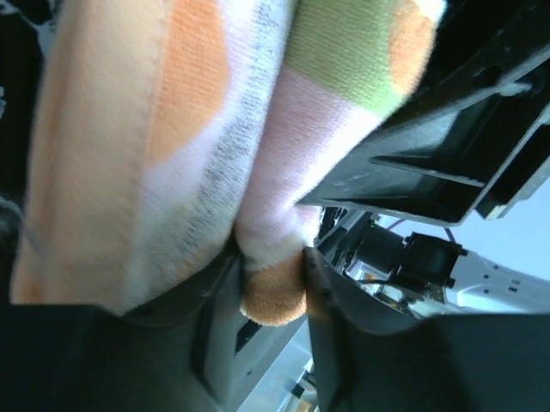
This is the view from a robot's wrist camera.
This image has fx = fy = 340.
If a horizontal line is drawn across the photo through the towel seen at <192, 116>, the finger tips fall below it.
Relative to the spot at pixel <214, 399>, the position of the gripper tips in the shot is higher.
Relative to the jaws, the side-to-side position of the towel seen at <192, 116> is 1.8 centimetres to the left.
